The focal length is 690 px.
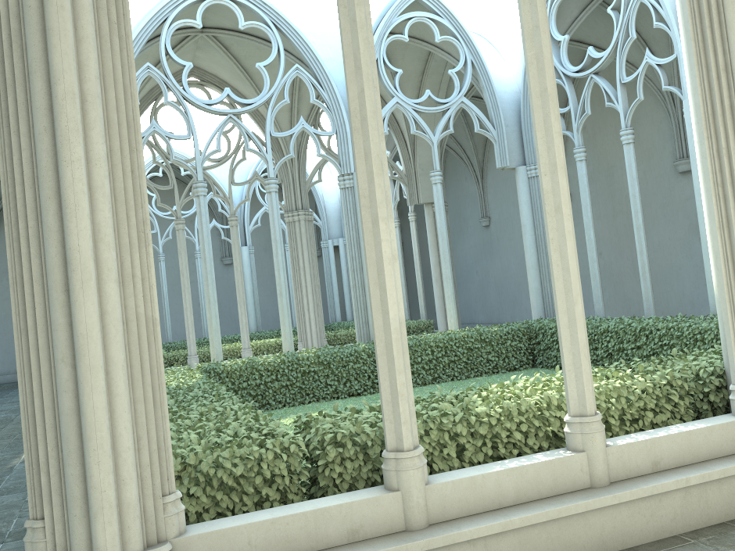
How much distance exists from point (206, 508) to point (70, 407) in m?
1.14

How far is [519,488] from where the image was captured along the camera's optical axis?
4269mm

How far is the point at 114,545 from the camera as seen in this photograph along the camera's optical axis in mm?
3290

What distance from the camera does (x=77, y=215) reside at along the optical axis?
131 inches

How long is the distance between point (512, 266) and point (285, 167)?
935 cm

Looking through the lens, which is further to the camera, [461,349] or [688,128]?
[461,349]

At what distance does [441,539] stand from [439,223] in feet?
33.4

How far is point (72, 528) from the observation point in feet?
10.9

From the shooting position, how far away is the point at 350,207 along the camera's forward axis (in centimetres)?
1299

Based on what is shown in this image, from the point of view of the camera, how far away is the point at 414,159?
18.5m

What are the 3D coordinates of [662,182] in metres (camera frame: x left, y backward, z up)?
(-7.06, -16.63, 2.23)

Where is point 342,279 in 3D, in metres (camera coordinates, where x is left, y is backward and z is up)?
(0.98, -26.78, -0.15)

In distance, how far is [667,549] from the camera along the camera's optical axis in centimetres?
423

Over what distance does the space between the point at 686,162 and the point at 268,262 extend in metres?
18.4

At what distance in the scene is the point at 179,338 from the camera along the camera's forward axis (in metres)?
28.5

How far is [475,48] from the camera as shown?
46.0ft

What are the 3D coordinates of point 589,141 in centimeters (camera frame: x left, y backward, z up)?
(-606, -1898, 368)

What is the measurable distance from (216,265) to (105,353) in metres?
26.3

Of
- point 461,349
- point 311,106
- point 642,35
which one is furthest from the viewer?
point 311,106

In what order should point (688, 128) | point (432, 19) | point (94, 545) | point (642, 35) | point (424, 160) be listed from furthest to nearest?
point (424, 160)
point (642, 35)
point (432, 19)
point (688, 128)
point (94, 545)

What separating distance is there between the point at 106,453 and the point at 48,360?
552 mm

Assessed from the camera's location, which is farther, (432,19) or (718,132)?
(432,19)

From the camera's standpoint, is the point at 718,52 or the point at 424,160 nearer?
the point at 718,52
